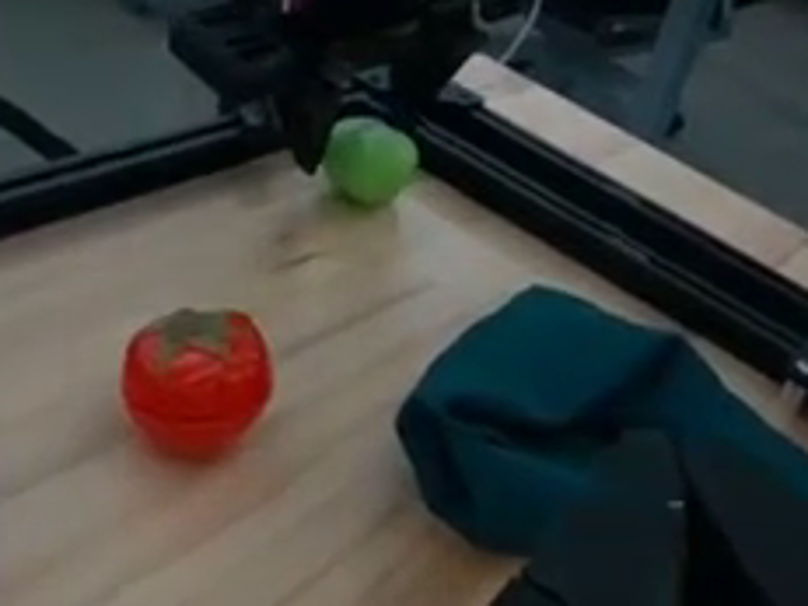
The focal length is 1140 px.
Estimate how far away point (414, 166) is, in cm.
62.5
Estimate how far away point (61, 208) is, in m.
0.532
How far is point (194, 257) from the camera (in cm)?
54.1
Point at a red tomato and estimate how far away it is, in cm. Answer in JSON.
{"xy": [197, 359], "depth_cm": 41.0}
